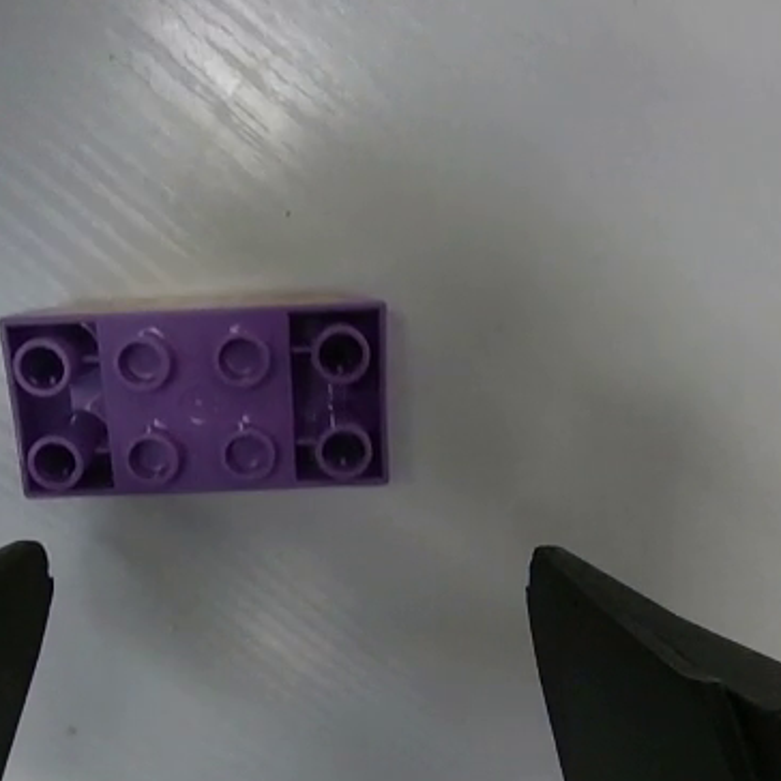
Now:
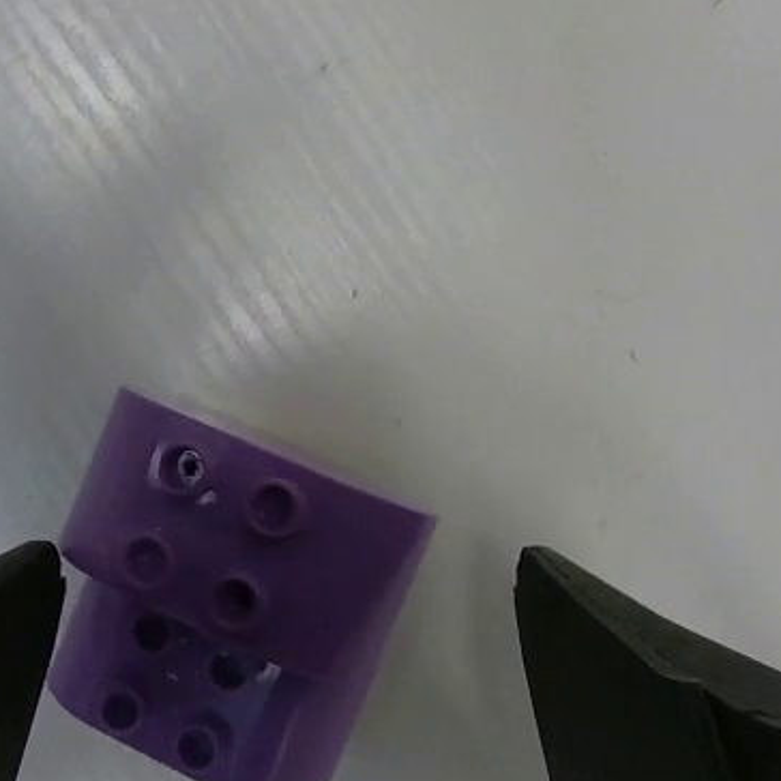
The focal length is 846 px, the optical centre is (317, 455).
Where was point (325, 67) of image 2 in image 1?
out of view
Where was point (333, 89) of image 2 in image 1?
out of view
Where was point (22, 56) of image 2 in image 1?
out of view
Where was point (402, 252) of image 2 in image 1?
out of view
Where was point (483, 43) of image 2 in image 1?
out of view
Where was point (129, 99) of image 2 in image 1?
out of view
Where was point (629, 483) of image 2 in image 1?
out of view
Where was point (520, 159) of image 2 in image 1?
out of view
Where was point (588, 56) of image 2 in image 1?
out of view
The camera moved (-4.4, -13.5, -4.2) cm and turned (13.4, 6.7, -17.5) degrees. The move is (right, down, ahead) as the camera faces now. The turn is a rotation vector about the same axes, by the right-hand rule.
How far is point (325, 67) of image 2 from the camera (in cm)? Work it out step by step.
In image 1: out of view, so can't triangulate
Estimated depth ≈ 17.6 cm
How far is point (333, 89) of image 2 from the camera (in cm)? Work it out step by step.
In image 1: out of view, so can't triangulate
Estimated depth ≈ 17.7 cm
